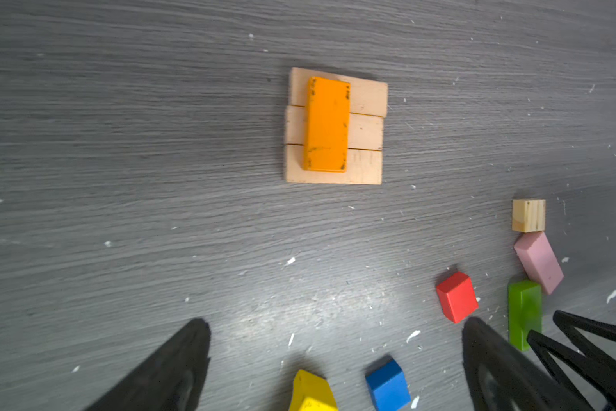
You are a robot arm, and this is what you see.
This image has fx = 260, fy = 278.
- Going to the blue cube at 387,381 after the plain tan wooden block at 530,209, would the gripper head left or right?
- Left
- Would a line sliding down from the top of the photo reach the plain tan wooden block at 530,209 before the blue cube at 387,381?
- Yes
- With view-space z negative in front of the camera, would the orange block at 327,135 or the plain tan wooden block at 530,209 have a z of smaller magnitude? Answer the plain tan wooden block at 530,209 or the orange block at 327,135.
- The orange block
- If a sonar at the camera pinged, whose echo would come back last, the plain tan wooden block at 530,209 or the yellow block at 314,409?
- The plain tan wooden block
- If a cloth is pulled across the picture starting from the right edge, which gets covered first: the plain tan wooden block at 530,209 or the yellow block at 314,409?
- The plain tan wooden block
